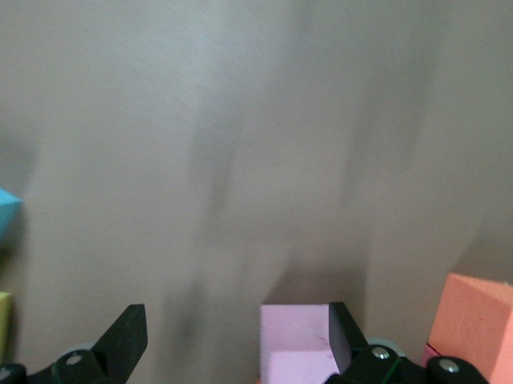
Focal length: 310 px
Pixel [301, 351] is 62 millimeters above the work surface.
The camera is 229 millimeters above the work surface.
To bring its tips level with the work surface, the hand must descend 72 millimeters.
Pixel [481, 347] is 46 millimeters above the work surface.
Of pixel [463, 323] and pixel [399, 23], pixel [463, 323] is higher.
